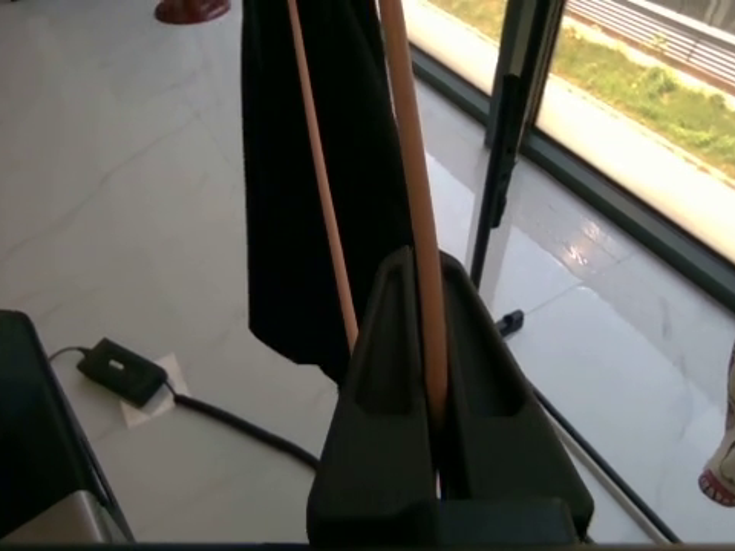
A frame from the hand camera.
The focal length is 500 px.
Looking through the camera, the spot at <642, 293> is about 101.6 cm away.
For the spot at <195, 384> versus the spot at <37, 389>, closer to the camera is the spot at <37, 389>.
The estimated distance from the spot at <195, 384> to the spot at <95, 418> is 22.3 cm.
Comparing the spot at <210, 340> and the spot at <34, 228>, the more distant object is the spot at <34, 228>.
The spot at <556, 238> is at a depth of 113.8 cm.
